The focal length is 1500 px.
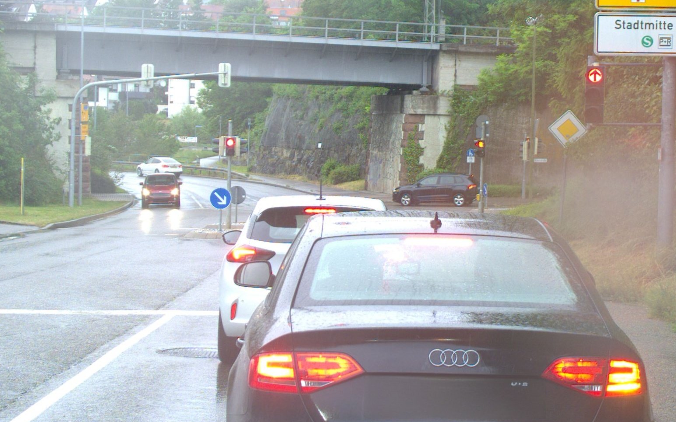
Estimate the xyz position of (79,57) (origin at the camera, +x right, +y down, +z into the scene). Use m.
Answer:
(-13.31, -7.87, 77.68)

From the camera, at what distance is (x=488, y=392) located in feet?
18.0

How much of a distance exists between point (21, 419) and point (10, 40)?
59184 mm

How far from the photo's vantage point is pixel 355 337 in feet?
18.4

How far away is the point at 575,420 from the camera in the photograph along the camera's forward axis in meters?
5.56

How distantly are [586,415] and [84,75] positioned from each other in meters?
73.7

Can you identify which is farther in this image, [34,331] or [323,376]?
[34,331]

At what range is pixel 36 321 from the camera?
16477 millimetres

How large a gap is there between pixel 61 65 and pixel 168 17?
594 centimetres

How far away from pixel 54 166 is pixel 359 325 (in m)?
61.8

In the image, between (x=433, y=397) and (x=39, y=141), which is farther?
(x=39, y=141)

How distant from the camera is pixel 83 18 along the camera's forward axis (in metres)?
76.5

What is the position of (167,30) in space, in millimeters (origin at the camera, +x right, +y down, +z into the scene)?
(-8763, -9188, 77246)

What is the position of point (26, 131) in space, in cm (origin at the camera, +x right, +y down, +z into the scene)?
(-1323, -333, 6391)

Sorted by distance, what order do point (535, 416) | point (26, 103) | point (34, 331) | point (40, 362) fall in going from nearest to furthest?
point (535, 416) → point (40, 362) → point (34, 331) → point (26, 103)

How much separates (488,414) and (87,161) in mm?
61513

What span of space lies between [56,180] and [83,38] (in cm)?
1337

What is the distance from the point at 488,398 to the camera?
218 inches

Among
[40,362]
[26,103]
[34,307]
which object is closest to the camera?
[40,362]

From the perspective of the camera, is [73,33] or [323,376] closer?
[323,376]

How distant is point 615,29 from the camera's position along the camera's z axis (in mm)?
21074

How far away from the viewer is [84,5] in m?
76.3

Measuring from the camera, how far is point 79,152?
253ft
